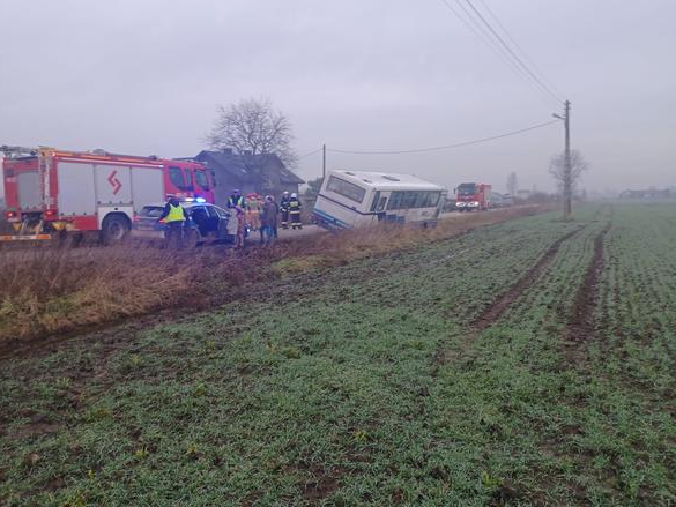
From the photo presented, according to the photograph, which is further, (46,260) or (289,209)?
(289,209)

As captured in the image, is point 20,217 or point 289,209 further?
point 289,209

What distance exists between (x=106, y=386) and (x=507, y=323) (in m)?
5.21

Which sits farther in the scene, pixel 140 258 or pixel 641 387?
pixel 140 258

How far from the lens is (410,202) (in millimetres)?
25409

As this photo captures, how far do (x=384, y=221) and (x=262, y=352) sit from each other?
52.6 feet

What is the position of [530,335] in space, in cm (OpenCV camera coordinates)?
(249, 106, 653)

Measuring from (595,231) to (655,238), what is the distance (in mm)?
4361

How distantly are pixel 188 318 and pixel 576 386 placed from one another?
17.6 feet

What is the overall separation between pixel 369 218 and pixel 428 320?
1409 cm

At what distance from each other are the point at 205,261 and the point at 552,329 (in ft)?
27.9

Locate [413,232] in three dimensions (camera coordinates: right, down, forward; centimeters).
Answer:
(320, -90, 2129)

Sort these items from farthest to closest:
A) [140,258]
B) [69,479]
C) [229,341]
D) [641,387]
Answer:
1. [140,258]
2. [229,341]
3. [641,387]
4. [69,479]

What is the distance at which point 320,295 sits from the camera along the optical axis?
30.8 ft

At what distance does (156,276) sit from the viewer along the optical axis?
9.13 meters

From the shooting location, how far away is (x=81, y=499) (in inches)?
118

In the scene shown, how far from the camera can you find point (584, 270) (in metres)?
12.2

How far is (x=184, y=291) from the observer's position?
9420 millimetres

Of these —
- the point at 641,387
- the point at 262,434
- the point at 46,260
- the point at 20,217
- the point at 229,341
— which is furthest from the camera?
the point at 20,217

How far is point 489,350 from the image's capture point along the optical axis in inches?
231

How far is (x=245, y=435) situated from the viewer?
3.77m

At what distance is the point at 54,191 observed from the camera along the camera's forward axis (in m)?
14.1

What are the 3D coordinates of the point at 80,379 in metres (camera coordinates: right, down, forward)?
(-2.64, 1.29, 5.03)
